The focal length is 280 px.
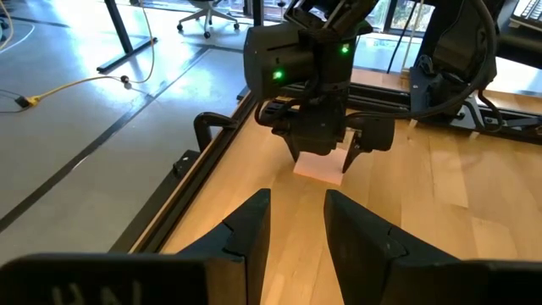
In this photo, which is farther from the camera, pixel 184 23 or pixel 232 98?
pixel 184 23

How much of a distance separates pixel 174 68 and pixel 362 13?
2398 mm

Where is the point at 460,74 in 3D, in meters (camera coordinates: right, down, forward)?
(0.304, -0.132, 0.442)

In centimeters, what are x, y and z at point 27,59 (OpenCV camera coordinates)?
(-223.7, -87.0, 247.0)

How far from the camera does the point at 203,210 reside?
1.266 feet

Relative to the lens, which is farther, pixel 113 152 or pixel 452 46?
pixel 113 152

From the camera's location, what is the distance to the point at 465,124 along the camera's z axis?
0.49 meters

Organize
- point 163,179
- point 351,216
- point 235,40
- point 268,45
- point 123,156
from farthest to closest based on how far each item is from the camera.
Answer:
point 235,40
point 123,156
point 163,179
point 268,45
point 351,216

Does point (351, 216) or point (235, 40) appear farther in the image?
point (235, 40)

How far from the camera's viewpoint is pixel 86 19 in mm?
3174

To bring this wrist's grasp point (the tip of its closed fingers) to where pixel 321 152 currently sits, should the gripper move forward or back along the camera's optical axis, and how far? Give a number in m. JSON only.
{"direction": "forward", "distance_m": 0.229}

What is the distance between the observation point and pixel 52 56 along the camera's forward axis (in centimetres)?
251.5

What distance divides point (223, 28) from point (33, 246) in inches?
102.03

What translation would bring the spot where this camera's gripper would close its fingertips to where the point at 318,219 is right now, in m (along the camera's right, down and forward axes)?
(0.051, 0.069, 0.269)

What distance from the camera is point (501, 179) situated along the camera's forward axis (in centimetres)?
43.0

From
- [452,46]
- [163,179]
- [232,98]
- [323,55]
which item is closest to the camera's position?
[323,55]

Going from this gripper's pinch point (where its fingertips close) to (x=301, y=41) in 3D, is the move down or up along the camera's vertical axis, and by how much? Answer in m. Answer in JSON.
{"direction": "up", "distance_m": 0.140}

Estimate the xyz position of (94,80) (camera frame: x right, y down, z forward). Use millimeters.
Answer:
(-1467, -610, 2227)

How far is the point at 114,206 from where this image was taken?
1372 mm

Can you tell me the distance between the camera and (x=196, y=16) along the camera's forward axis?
2935 millimetres

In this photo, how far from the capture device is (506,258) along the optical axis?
1.109 ft

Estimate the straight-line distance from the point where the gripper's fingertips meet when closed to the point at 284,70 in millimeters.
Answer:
206

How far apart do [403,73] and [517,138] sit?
10.16 inches

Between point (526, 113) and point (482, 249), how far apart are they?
1.092 ft

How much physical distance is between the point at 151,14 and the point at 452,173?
376.6 centimetres

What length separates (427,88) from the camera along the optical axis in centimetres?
55.3

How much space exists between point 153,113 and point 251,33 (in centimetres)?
185.3
